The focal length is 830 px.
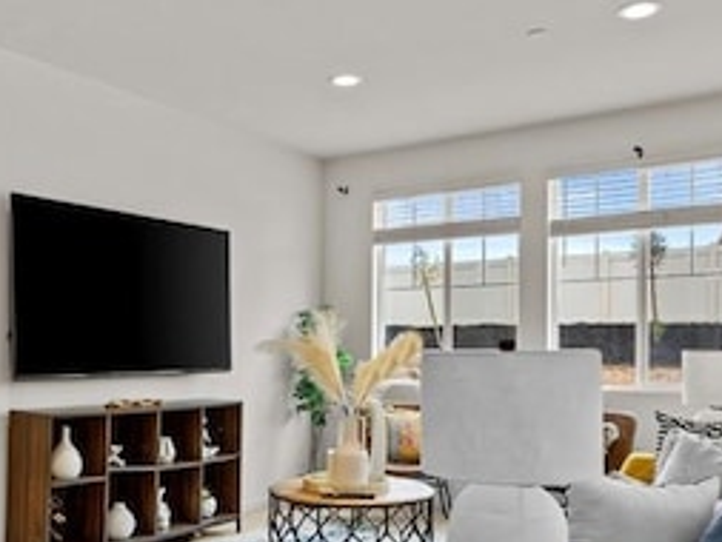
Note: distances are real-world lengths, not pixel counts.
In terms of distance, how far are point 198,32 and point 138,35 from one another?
0.30 metres

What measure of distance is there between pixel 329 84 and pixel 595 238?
2.06 meters

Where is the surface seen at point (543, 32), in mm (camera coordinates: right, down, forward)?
(849, -1107, 4130)

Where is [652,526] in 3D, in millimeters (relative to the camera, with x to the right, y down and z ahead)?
(727, 650, 2086)

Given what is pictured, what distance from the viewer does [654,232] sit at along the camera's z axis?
5396 millimetres

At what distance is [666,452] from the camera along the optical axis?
3.96 m

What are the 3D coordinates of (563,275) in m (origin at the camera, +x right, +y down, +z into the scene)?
(1.34, 0.05, 5.71)

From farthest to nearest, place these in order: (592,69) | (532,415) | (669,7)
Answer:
(592,69), (669,7), (532,415)

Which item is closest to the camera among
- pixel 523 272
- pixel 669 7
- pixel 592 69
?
pixel 669 7

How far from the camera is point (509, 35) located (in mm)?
4158

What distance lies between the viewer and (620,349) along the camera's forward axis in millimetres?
5450

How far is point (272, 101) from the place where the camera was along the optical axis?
5.18m

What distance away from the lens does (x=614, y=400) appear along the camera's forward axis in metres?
5.38

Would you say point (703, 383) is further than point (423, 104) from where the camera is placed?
No

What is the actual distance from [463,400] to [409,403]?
179 inches

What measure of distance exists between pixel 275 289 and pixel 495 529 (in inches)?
176

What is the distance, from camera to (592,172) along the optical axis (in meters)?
5.62

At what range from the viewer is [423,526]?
3710mm

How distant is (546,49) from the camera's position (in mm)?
4363

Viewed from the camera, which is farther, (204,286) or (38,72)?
(204,286)

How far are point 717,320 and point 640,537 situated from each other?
343 cm

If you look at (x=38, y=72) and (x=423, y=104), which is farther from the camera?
(x=423, y=104)

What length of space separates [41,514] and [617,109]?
4178 mm
